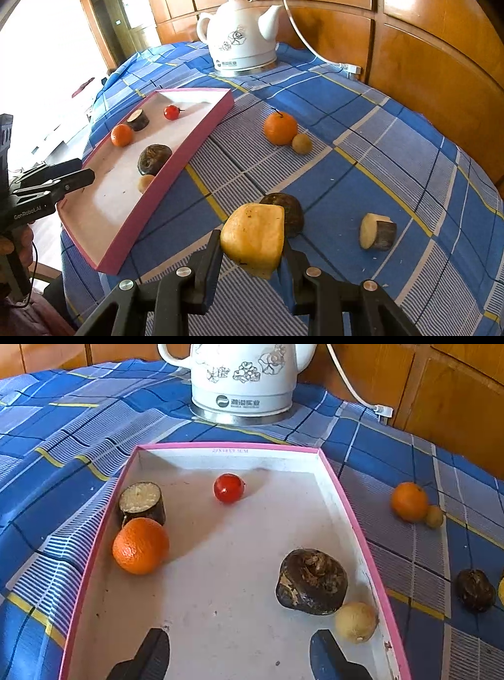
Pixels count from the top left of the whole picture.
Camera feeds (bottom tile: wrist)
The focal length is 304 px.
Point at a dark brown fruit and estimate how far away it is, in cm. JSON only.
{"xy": [312, 581], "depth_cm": 18.6}
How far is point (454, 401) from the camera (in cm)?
37.8
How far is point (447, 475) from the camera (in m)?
0.362
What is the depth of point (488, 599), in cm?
19.7
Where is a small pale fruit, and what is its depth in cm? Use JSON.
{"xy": [356, 621], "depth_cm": 17.0}
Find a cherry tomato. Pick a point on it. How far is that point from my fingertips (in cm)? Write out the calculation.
Where the fingertips would meet: at (237, 634), depth ~ 13.1 cm
Cherry tomato: at (228, 488), depth ~ 25.2 cm
Ahead = object depth - fingertip depth = 25.2 - 13.1 = 12.1 cm
Right of the fingertips ~ -0.8 cm
Down from the fingertips ~ -9.1 cm
Straight-line distance = sqrt(ahead**2 + right**2 + down**2) = sqrt(12.1**2 + (-0.8)**2 + (-9.1)**2) = 15.2 cm
